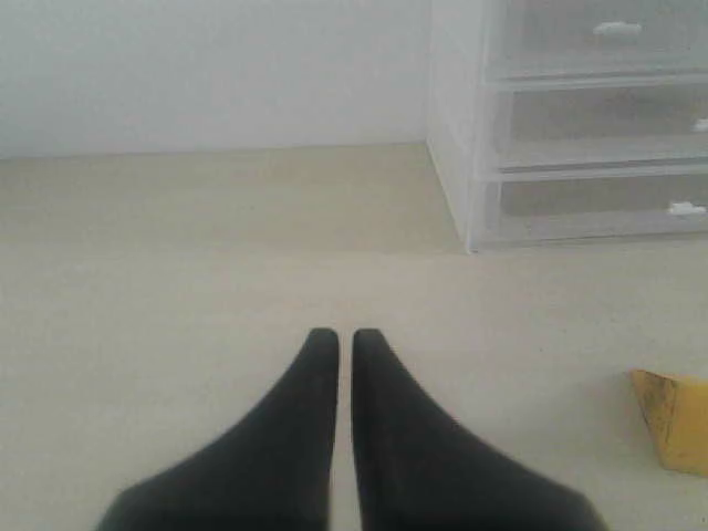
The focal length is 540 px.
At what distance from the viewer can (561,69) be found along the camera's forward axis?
0.41 m

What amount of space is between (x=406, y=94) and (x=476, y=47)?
0.828 feet

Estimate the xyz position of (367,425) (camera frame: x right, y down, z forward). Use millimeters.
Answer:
(2, 28, 84)

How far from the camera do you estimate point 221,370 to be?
382 mm

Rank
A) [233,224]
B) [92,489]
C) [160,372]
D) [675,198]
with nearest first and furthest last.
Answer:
[92,489] → [160,372] → [675,198] → [233,224]

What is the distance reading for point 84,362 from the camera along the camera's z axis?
15.58 inches

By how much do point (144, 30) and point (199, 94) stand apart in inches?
3.46

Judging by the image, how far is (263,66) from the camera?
63.8 centimetres

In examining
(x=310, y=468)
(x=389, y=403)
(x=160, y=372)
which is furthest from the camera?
(x=160, y=372)

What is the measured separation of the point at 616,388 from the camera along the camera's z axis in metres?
0.35

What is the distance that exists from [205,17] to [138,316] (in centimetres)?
35.3

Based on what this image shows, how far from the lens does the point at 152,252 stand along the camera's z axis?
512mm

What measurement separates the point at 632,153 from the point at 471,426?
0.854ft

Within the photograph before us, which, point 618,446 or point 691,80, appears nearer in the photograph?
point 618,446

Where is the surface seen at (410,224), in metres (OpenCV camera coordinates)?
(0.058, -0.017, 0.531)

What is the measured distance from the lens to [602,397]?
1.135 ft

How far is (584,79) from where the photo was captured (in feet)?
1.33

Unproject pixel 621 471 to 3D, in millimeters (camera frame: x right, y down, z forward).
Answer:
(148, 127, 303)

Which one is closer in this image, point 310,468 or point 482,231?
point 310,468

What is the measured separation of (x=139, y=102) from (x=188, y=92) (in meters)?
0.06

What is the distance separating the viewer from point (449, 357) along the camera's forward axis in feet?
1.25

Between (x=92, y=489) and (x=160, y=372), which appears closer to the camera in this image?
(x=92, y=489)

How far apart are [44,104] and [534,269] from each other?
0.59 meters
